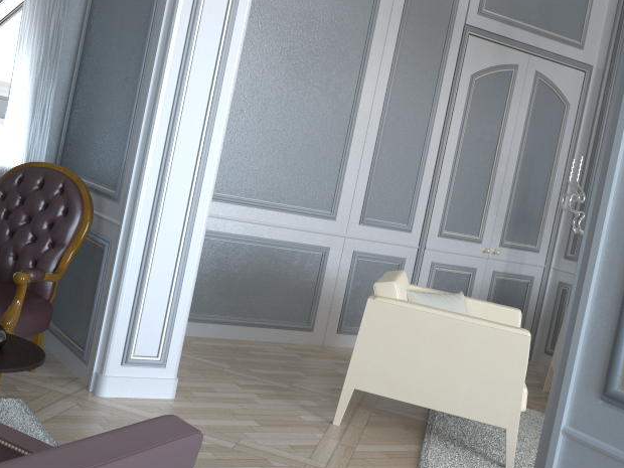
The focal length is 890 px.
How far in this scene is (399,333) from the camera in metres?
3.75

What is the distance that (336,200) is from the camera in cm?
520

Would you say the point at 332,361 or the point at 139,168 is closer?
the point at 139,168

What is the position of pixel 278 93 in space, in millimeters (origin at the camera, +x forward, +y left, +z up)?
(4854, 184, 772)

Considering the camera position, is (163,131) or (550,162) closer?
(163,131)

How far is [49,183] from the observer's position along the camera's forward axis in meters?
3.58

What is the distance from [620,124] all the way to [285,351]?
3464 millimetres

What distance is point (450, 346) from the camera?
3722 millimetres

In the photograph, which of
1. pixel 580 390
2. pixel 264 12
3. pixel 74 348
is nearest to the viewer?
pixel 580 390

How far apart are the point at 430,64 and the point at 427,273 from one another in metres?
1.30

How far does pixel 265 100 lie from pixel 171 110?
146 cm

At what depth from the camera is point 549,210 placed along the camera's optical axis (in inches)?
245

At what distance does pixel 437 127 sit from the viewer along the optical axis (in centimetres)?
554

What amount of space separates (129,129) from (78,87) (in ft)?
2.42

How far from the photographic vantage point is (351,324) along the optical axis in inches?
214

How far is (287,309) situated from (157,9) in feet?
7.24

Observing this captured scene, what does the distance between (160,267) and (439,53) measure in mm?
2676

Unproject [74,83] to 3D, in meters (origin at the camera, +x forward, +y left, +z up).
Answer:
(4.10, 1.12, 0.71)

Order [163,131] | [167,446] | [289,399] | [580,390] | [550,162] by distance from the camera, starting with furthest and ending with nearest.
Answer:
[550,162], [289,399], [163,131], [580,390], [167,446]

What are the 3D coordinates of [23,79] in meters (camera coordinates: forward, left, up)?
(3.92, 1.31, 0.70)

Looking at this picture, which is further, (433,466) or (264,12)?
(264,12)

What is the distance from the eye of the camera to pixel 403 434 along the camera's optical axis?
388 cm

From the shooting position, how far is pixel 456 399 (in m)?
3.71
